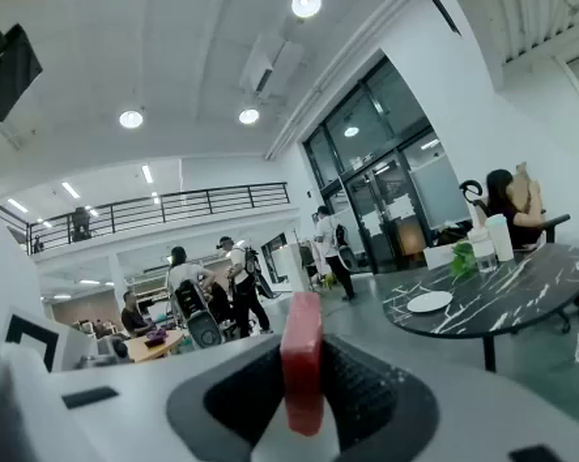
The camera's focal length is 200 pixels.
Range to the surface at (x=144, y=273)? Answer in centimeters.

446

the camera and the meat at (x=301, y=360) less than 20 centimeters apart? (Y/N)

Y.

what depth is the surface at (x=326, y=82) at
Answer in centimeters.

408

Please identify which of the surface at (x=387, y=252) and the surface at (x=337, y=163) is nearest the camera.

surface at (x=387, y=252)

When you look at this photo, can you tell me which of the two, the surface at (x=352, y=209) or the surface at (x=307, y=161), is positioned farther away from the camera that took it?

surface at (x=307, y=161)

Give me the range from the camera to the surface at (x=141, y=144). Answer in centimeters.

452

